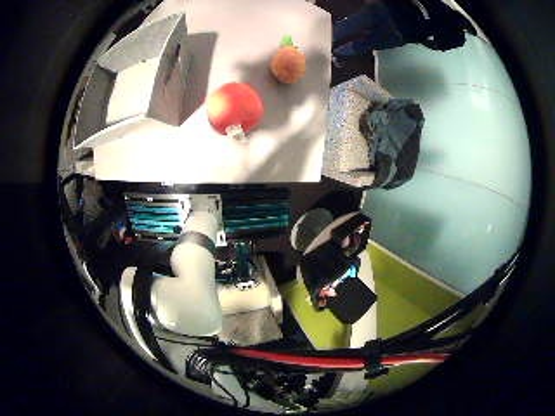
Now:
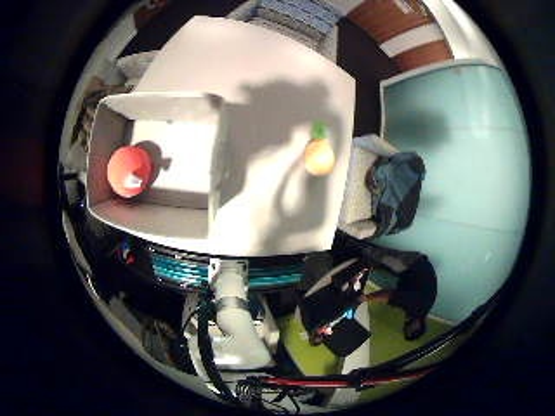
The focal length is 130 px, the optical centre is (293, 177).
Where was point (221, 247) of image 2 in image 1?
[184, 173]
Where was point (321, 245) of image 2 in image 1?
[302, 174]
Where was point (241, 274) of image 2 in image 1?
[215, 213]
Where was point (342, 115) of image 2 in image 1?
[316, 38]
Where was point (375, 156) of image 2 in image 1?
[369, 102]
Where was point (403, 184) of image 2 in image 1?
[401, 131]
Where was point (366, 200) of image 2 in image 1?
[362, 147]
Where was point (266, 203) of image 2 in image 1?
hidden
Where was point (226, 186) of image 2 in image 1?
[186, 102]
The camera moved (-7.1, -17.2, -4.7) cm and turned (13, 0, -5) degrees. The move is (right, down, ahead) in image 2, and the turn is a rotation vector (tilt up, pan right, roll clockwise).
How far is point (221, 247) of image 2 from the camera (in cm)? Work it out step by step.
Match in image 1: (184, 173)
Lens distortion: too large to triangulate
Depth by eye ≈ 30.9 cm
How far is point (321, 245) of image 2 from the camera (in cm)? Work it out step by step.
Match in image 1: (302, 174)
Lens distortion: too large to triangulate
Depth by eye ≈ 46.2 cm
